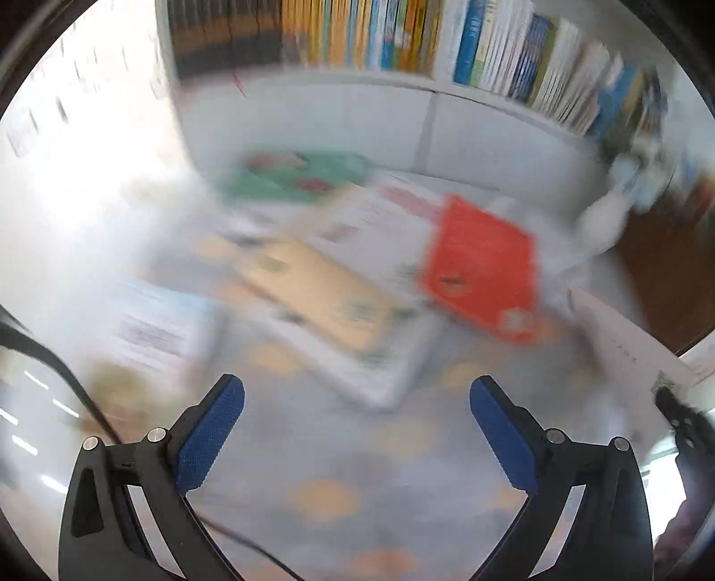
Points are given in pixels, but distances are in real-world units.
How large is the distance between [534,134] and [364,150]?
31.1 cm

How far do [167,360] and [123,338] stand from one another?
0.088 meters

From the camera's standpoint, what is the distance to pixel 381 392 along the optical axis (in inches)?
9.53

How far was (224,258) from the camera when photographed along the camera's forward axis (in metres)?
0.324

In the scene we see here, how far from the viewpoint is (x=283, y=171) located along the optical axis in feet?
1.378

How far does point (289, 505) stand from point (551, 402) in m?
0.289

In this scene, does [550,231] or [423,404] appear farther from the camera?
[550,231]

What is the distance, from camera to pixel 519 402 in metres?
0.236

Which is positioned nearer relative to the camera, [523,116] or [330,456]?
[330,456]

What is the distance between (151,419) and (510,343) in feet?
1.313

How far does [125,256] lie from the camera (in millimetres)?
342

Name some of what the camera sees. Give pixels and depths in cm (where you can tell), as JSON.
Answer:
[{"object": "red book", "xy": [483, 268], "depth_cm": 31.5}, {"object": "black cable", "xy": [67, 376]}, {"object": "tan-covered book", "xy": [322, 300], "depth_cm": 27.5}, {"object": "green book", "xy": [295, 177], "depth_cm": 41.0}]

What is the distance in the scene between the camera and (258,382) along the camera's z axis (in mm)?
245

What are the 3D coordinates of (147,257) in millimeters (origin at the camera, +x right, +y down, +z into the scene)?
(-322, -62, 333)

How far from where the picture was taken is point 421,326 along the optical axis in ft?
0.913

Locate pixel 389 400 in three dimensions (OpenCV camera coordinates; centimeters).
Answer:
(3.1, 9.4, 23.9)

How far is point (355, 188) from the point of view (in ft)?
1.259
